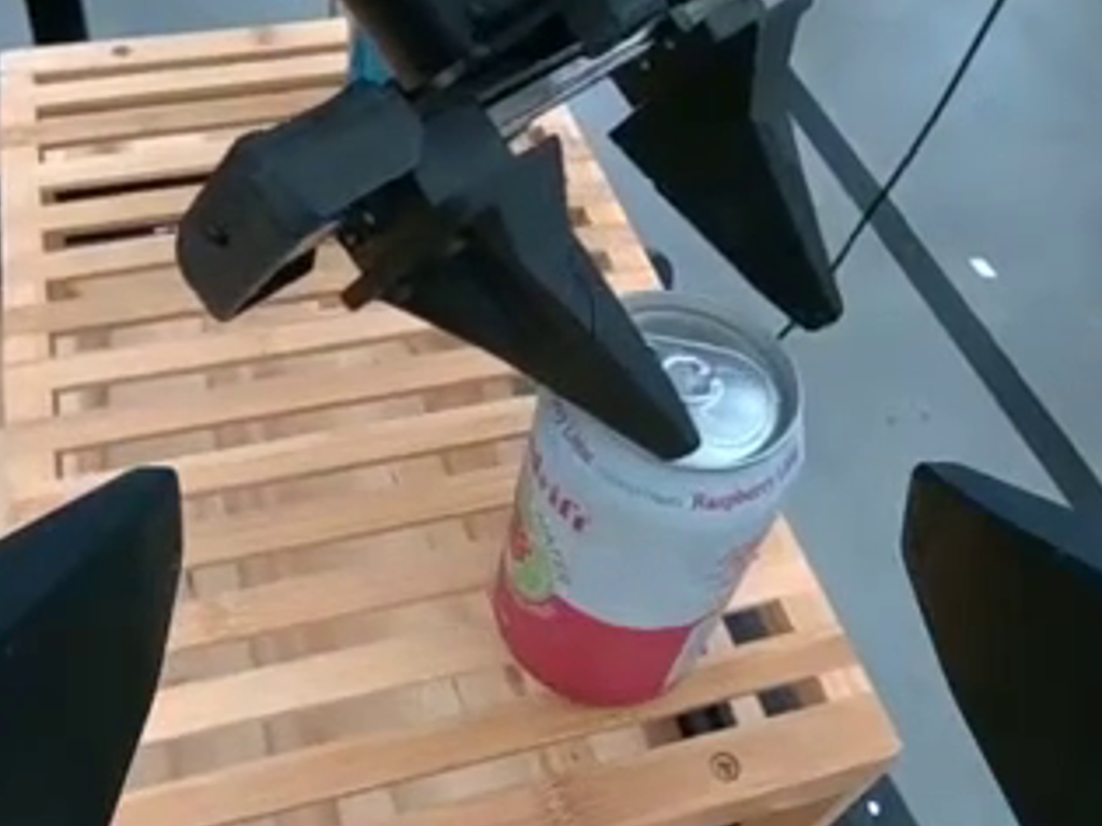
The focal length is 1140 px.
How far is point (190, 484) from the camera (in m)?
0.38
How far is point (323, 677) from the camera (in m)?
0.34
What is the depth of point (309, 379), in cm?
41.3
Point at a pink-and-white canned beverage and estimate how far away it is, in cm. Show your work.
Position in the image: (641, 530)
Edges: (529, 446), (751, 558)
Size in the image = sqrt((751 - 529)^2 + (558 - 446)^2) = 249 px
True size: about 6.2 cm
Distance from the camera = focal length * true size / size in the image = 1140 * 6.2 / 249 = 28.4 cm
